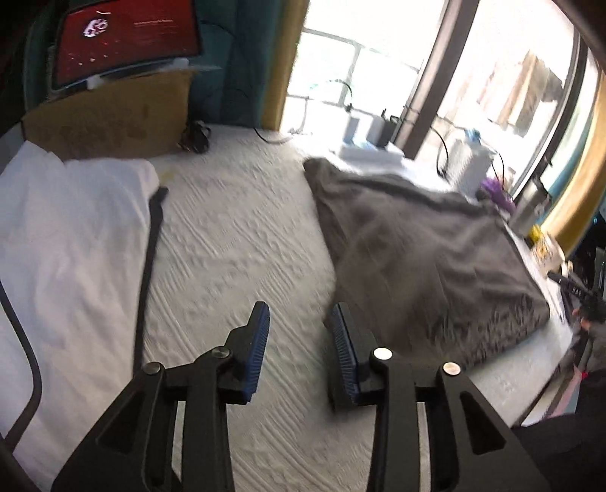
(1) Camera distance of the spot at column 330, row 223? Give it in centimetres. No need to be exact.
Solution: approx. 26 cm
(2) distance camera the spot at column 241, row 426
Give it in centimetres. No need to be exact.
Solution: approx. 12 cm
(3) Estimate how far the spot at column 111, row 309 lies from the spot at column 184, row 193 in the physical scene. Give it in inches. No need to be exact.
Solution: approx. 7 in
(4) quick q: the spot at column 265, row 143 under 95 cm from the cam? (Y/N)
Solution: Y
